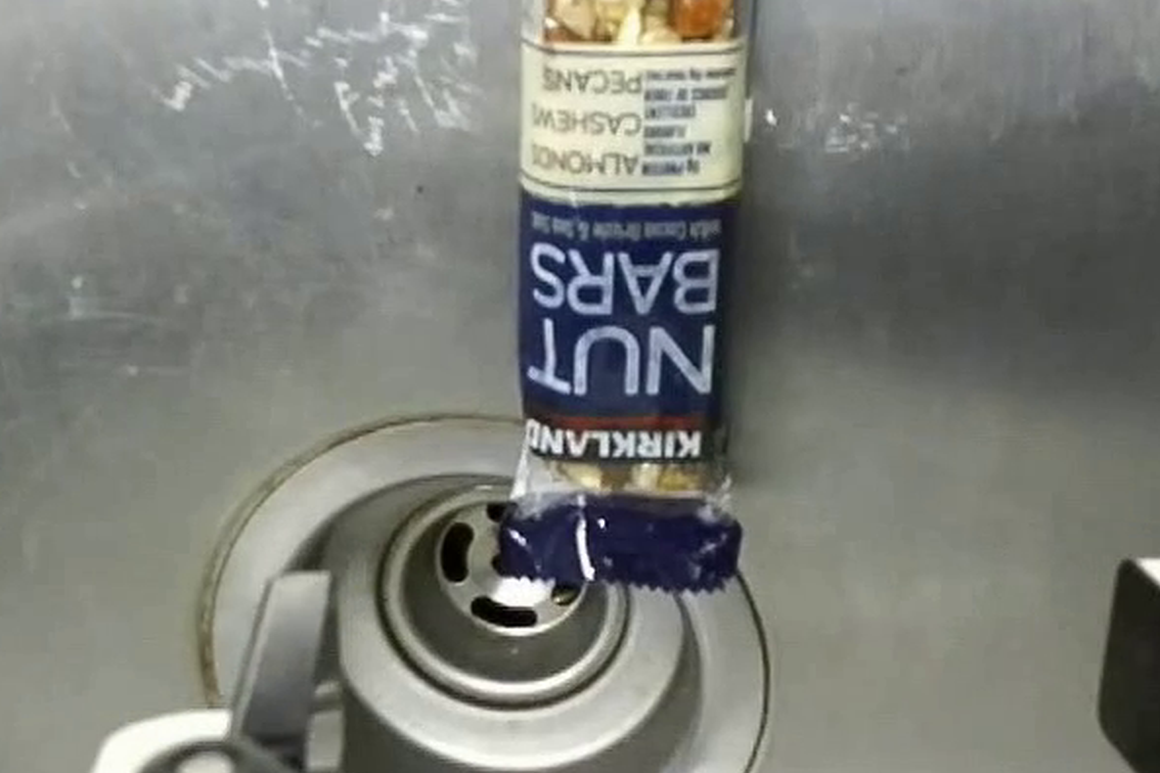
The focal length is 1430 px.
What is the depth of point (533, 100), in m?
0.22
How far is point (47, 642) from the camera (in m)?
0.30
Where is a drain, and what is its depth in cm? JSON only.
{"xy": [503, 676], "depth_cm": 31.5}
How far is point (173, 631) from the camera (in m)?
0.29
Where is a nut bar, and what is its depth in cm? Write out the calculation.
Position in the image: (636, 263)
Edges: (518, 175), (741, 182)
Apparent size = √((741 − 518)² + (182 − 175)²) = 223 px
Physical size ≈ 3.4 cm
Distance = focal length × physical size / apparent size = 1430 × 3.4 / 223 = 21.8 cm
